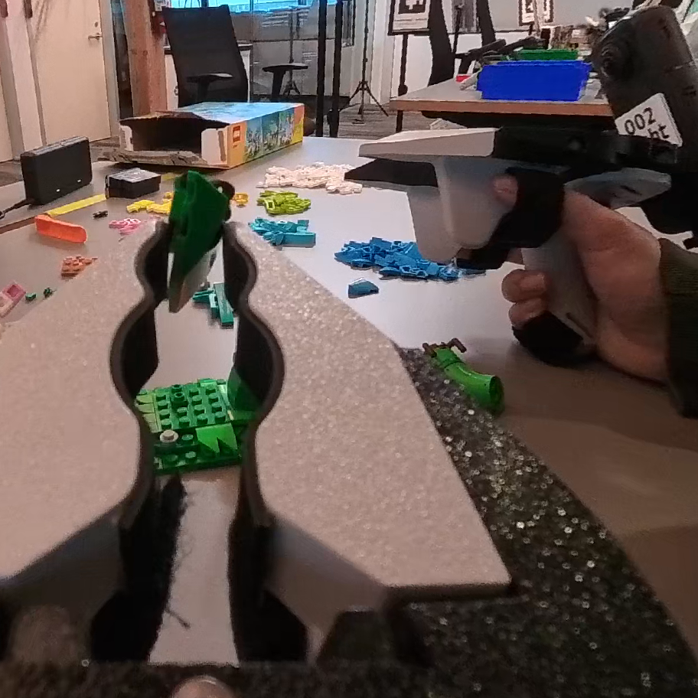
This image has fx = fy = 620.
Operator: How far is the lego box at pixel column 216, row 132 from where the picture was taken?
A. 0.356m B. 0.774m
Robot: B.
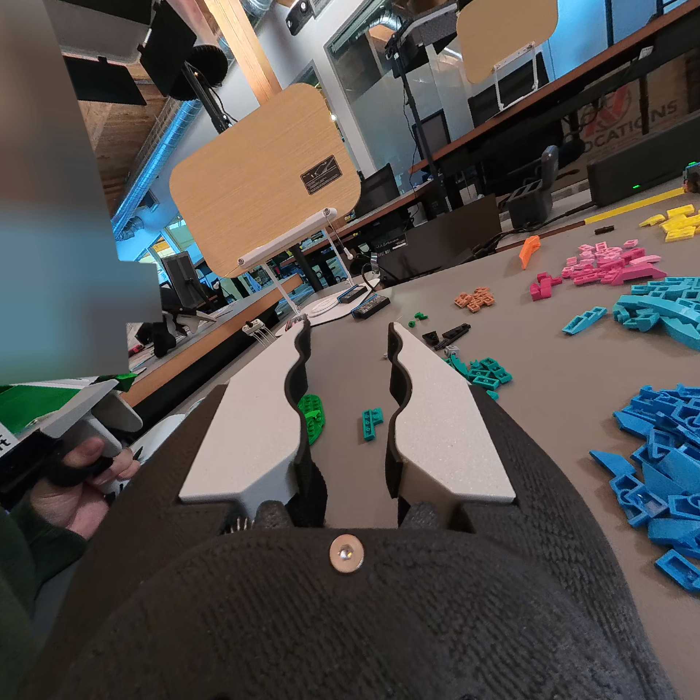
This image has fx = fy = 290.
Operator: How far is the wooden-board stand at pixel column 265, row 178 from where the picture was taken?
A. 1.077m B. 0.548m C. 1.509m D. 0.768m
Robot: B.
